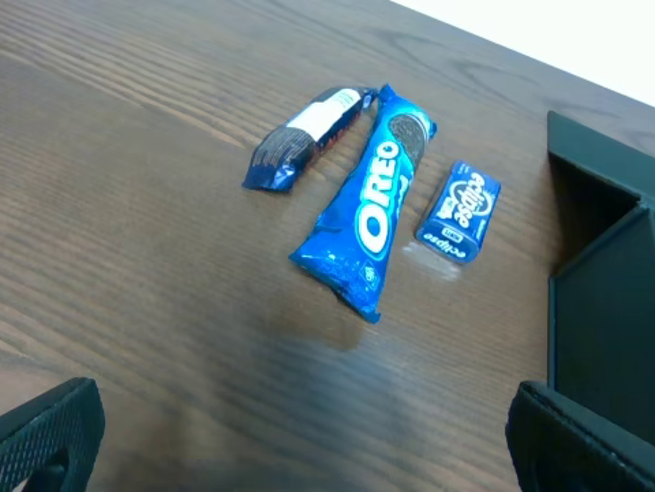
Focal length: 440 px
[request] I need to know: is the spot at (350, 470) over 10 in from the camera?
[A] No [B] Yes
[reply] [A] No
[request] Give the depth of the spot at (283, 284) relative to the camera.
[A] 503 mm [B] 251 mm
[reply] [B] 251 mm
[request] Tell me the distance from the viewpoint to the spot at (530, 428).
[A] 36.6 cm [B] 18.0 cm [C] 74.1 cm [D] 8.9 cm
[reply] [D] 8.9 cm
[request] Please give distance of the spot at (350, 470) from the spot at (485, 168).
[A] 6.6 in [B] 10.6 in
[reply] [B] 10.6 in
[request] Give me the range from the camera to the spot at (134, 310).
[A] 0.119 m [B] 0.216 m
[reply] [B] 0.216 m
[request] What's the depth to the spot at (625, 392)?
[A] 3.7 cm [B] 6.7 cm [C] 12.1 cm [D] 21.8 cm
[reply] [D] 21.8 cm
